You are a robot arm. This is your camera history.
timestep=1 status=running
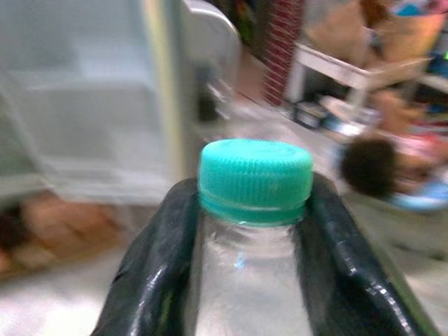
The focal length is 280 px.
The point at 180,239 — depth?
Approx. 6.2 centimeters.
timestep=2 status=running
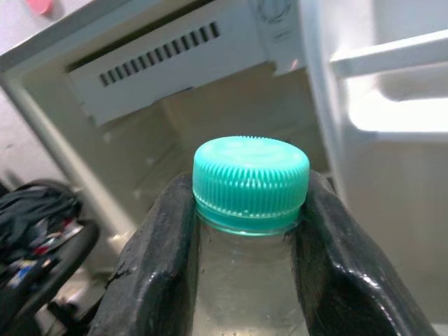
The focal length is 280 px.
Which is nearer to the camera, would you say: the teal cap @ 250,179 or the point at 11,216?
The teal cap @ 250,179.
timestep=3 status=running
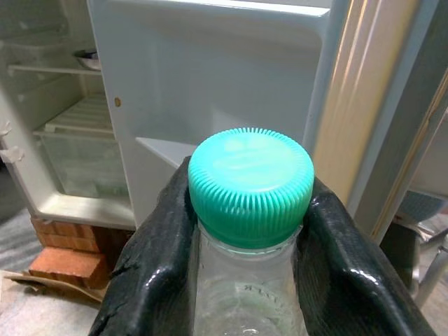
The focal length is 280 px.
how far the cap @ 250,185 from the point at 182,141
Approx. 39.6 centimeters.
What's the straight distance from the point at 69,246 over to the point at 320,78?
Approx. 100.9 centimeters.
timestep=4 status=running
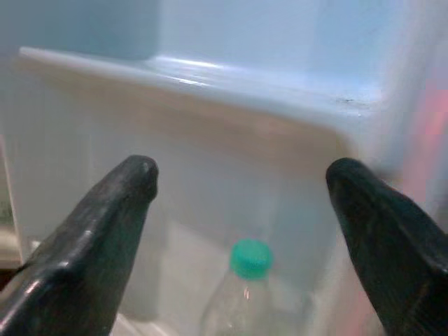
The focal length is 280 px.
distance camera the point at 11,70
Approx. 26.0 centimeters.
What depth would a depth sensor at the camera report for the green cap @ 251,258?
Approx. 20.9 centimeters.
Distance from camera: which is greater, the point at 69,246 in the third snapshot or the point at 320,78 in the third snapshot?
The point at 69,246 in the third snapshot.
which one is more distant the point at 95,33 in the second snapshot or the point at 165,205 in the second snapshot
The point at 95,33 in the second snapshot.
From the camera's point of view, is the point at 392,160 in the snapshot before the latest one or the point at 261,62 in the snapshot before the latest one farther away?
The point at 261,62 in the snapshot before the latest one.
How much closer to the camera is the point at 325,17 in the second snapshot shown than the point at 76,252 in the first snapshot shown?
81.9 centimeters.
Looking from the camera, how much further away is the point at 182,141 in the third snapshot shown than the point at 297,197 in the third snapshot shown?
Approx. 38.6 centimeters.
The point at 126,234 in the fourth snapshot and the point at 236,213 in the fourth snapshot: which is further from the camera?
The point at 236,213 in the fourth snapshot.
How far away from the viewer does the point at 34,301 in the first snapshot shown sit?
Approx. 89.7 centimeters.
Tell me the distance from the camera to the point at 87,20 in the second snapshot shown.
Approx. 36.4 centimeters.
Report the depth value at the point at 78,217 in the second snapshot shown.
Approx. 108.1 centimeters.
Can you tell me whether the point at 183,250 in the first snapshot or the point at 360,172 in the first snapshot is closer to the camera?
The point at 183,250 in the first snapshot.
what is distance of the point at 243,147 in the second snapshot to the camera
Approx. 7.5 centimeters.
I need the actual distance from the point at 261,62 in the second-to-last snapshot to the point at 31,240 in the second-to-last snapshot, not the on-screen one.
Approx. 114.0 centimeters.
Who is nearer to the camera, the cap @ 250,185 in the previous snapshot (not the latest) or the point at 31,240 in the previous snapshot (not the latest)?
The cap @ 250,185 in the previous snapshot (not the latest).
